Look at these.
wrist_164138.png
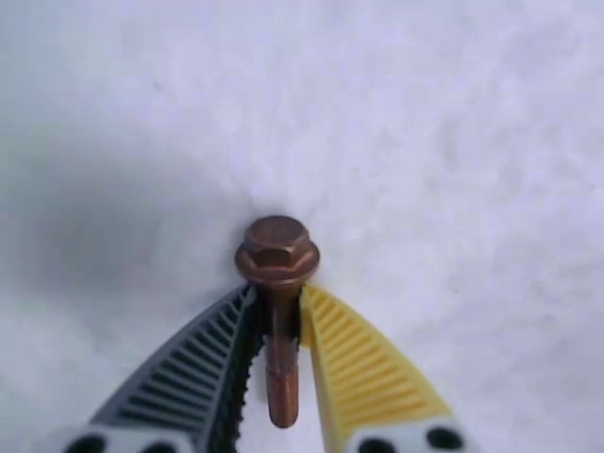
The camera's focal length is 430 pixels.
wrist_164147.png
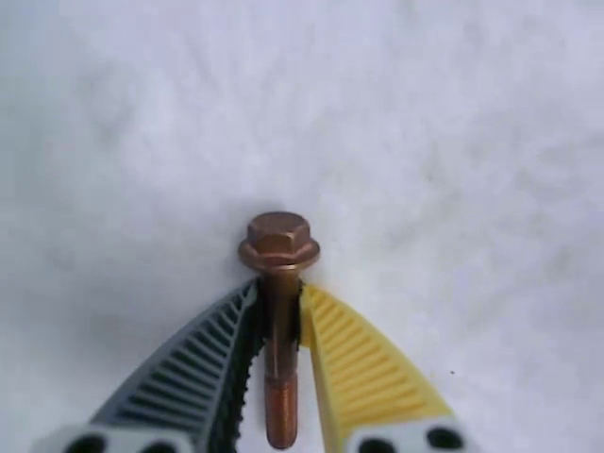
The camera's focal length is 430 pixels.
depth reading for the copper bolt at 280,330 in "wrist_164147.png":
0.115 meters
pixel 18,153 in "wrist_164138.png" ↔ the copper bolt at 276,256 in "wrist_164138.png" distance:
0.062 meters
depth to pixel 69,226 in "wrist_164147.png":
0.112 meters
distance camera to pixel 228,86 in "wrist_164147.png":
0.099 meters
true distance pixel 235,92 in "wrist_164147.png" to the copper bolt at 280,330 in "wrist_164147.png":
0.062 meters
